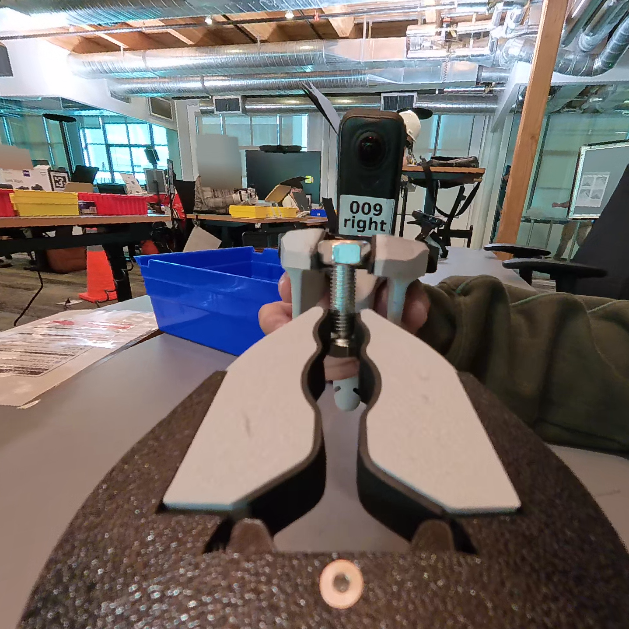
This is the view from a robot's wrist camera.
Could you check if pixel (208, 330) is closer to the camera than 20 cm? (yes/no)
no
Could you check if pixel (527, 329) is closer to the camera than 10 cm? (yes/no)
no
Could you check if pixel (385, 247) is closer to the camera than 9 cm? (yes/no)
no
Could you check if pixel (378, 177) is closer to the camera than 60 cm? (yes/no)
yes
Could you check if pixel (107, 351) is closer to the camera than 70 cm? (yes/no)
yes
Could you check if pixel (507, 215) is closer to the camera than 200 cm? (yes/no)
no
